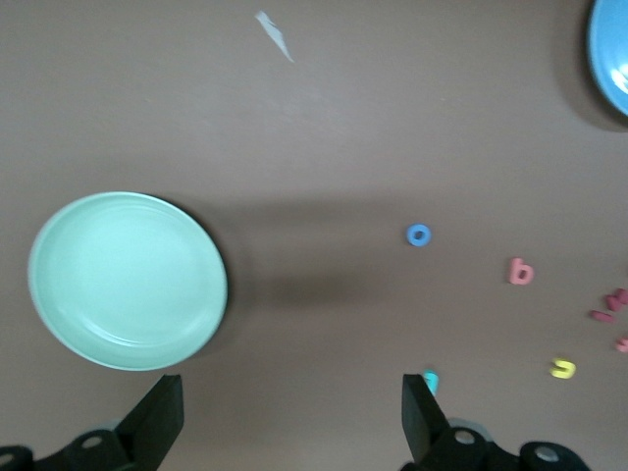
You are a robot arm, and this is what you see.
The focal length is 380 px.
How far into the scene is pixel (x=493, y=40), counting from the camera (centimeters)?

39 centimeters, roughly.

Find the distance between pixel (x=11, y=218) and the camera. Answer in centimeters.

Its depth is about 40 centimeters.

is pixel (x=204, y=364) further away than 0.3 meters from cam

Yes.

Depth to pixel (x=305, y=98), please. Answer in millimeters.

Its depth is about 392 millimeters.

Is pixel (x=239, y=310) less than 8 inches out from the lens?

No.

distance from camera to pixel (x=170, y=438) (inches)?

Somewhere near 5 inches.

